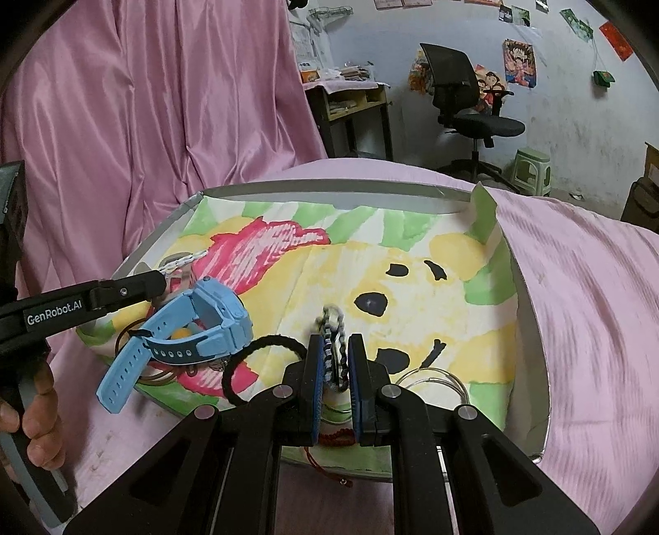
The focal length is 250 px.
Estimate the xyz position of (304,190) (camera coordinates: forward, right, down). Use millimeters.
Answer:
(282, -31, -102)

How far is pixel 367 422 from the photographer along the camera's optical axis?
0.223 ft

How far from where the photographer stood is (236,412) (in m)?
0.070

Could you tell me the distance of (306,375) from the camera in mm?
88

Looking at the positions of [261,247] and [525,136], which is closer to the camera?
[261,247]

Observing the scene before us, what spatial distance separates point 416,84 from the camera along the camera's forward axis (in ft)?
4.406

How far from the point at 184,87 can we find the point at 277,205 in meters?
0.678

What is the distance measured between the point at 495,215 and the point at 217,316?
226 millimetres

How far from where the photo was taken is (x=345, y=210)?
269 millimetres

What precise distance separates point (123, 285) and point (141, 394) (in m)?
0.082

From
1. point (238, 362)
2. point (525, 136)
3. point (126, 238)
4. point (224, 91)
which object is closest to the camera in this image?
point (238, 362)

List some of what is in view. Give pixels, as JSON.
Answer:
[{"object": "blue watch", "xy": [194, 329]}, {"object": "black hair tie", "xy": [247, 362]}, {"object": "black-and-white braided bracelet", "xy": [332, 342]}, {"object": "red cord bracelet", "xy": [336, 436]}]

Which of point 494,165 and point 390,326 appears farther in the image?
point 494,165

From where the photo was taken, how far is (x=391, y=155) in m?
1.768

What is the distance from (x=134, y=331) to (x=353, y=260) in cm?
17.3

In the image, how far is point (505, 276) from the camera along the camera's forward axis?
6.06 inches

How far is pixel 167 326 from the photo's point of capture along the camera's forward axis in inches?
5.46

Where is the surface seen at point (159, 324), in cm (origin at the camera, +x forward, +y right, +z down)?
(13.2, -10.9, 3.0)
